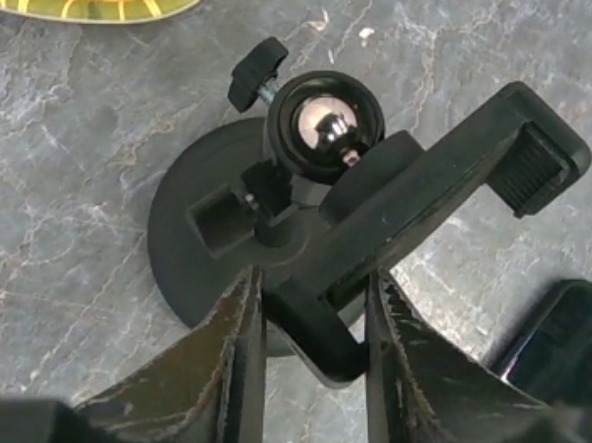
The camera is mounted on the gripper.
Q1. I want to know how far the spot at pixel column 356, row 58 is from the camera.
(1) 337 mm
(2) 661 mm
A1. 1

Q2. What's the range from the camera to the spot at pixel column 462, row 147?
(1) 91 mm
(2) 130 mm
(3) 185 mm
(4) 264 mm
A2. 2

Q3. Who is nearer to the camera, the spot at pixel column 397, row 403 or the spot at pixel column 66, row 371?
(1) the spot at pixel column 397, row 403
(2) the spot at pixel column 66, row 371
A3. 1

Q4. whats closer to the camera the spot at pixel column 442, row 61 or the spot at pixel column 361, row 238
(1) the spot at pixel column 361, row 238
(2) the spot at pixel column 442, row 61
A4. 1

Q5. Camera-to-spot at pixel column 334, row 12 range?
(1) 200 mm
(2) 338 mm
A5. 2

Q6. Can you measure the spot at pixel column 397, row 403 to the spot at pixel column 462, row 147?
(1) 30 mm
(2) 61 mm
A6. 2

